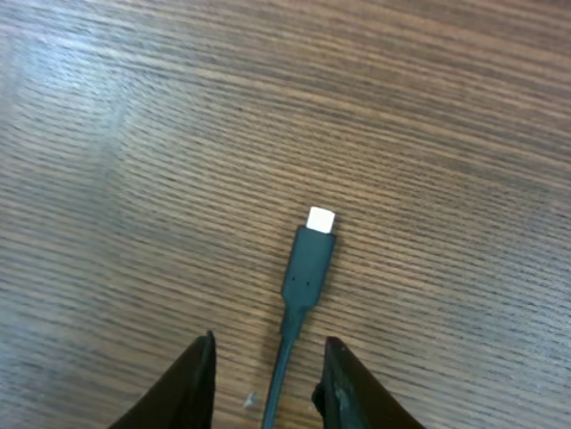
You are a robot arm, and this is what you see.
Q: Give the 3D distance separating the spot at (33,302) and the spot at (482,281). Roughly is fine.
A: About 15 cm apart.
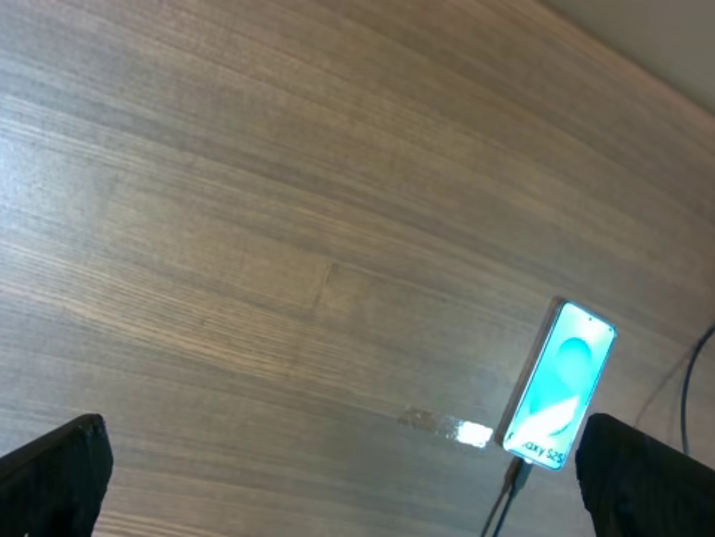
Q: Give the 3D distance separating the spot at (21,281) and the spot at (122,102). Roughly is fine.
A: About 14 cm apart.
